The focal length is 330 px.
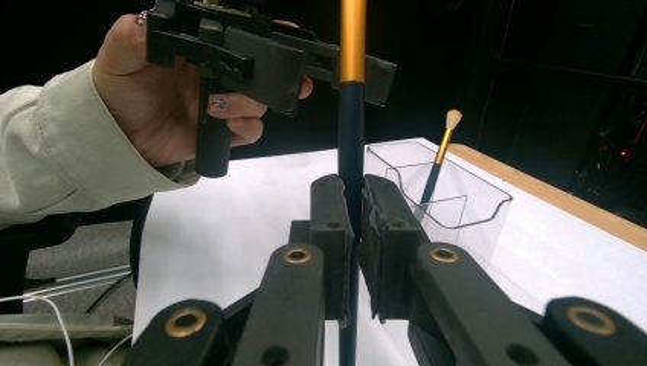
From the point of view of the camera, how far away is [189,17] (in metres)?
0.173

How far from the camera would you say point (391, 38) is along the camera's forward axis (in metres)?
1.233

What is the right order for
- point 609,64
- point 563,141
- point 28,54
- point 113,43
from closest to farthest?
1. point 113,43
2. point 28,54
3. point 609,64
4. point 563,141

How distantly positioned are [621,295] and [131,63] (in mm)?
438

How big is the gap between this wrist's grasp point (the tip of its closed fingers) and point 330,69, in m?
0.111

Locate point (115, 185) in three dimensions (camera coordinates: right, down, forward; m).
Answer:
(-0.159, 0.002, 0.252)

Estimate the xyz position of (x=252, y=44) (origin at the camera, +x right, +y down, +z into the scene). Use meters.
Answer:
(-0.027, -0.053, 0.127)

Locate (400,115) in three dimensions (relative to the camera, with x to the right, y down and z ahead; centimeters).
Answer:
(32.7, -28.6, 139.8)

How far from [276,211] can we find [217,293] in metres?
0.138

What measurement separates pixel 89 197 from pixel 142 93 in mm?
103

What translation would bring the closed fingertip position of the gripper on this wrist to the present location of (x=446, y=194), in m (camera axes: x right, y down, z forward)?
(0.107, 0.004, 0.197)

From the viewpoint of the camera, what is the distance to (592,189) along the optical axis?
170.3cm

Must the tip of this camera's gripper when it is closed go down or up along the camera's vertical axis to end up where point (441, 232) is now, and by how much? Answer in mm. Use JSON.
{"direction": "down", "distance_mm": 29}

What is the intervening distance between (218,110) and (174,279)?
175 millimetres

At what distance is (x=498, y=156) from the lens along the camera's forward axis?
4.909 ft

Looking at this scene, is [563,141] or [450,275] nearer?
[450,275]

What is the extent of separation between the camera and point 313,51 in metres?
0.192

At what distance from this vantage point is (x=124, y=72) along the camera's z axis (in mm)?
207

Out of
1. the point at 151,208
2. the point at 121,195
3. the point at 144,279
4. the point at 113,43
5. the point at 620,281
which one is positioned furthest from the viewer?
the point at 151,208

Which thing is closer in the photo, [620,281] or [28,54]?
[620,281]

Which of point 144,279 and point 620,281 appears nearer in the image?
point 144,279

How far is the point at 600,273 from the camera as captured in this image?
325 mm

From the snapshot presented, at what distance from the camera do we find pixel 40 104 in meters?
0.226

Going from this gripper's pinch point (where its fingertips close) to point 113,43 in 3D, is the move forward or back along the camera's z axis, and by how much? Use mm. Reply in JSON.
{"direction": "forward", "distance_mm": 77}

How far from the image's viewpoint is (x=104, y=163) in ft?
0.780

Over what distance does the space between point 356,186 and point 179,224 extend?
33.0cm

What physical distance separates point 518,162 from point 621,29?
22.85 inches
